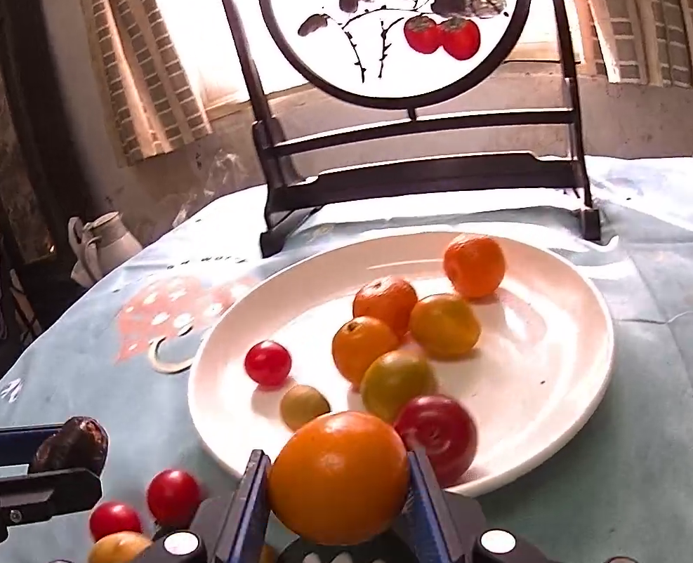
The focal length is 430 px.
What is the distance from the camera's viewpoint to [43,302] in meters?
1.551

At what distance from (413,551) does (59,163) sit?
1670 millimetres

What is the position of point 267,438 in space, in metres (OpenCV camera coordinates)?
(-0.044, 0.086, 0.225)

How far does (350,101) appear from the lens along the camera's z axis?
0.458 meters

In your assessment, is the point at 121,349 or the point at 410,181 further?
the point at 410,181

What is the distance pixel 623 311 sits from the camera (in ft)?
0.828

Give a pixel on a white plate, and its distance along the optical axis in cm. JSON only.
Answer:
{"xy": [544, 385], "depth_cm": 21.2}

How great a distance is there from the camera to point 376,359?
228 mm

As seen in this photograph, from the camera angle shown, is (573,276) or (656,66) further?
(656,66)

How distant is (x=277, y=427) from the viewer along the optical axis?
9.16 inches

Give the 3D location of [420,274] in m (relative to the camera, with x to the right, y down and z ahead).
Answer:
(0.059, -0.007, 0.342)

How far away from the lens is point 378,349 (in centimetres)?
22.9

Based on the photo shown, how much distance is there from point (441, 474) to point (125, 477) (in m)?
0.197

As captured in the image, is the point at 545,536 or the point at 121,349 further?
the point at 121,349

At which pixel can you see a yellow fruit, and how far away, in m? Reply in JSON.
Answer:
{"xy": [116, 551], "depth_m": 0.146}

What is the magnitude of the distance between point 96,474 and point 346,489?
0.113 meters

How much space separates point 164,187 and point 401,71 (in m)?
1.161

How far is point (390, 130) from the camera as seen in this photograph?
1.464 ft

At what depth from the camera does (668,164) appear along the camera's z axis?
1.546 feet
